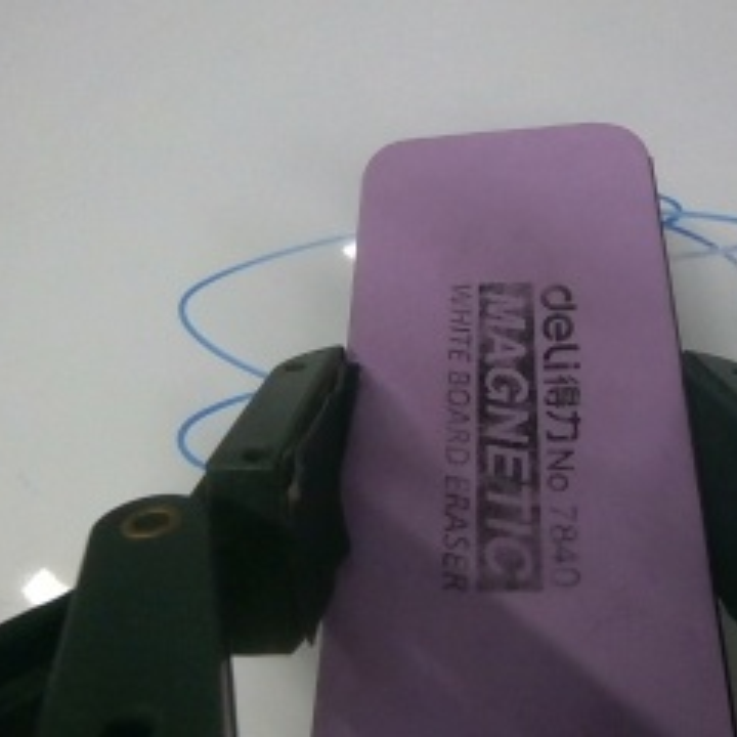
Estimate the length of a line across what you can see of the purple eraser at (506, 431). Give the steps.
Physical size ~ 4.1 cm
Edges: (351, 431), (686, 431)
Size in pixels = 686 - 351 = 335 px
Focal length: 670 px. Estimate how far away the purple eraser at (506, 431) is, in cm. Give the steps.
Distance = focal length * physical size / size in pixels = 670 * 4.1 / 335 = 8.2 cm
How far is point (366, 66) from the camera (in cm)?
17.1
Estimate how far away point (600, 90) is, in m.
0.158
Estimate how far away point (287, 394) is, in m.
0.081
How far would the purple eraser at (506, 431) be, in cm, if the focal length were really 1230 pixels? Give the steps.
Distance = focal length * physical size / size in pixels = 1230 * 4.1 / 335 = 15.1 cm
